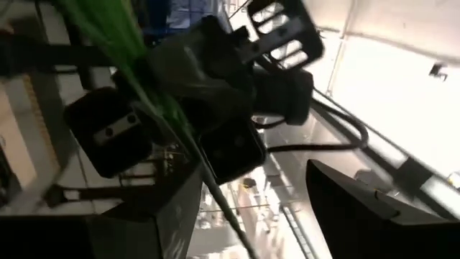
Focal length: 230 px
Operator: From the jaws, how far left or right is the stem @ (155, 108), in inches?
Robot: Left by 1.8 inches
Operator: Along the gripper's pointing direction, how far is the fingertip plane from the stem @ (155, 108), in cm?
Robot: 0.6 centimetres
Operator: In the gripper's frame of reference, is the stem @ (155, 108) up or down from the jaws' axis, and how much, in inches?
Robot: Up by 1.1 inches
